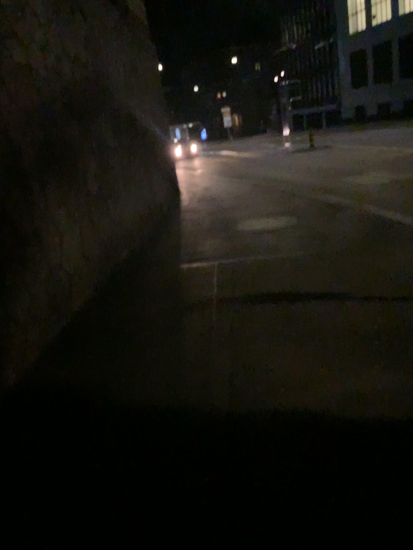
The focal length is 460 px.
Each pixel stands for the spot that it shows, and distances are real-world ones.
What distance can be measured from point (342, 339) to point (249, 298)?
1144 millimetres

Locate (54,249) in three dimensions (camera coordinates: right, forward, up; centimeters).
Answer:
(-134, 409, 17)

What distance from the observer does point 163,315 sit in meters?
3.94

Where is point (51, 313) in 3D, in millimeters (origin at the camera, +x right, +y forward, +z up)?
(-1280, 3842, -372)

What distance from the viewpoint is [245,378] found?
2.83 meters

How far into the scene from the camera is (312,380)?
107 inches

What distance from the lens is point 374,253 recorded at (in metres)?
4.71

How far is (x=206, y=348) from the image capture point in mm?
3271

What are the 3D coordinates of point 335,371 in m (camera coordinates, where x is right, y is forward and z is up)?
(0.79, 2.79, -0.62)

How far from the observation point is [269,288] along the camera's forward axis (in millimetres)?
4395

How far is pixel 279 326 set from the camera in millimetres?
3508

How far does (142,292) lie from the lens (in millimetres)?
4555

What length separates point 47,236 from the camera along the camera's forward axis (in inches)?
156

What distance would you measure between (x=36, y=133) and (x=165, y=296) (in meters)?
1.85
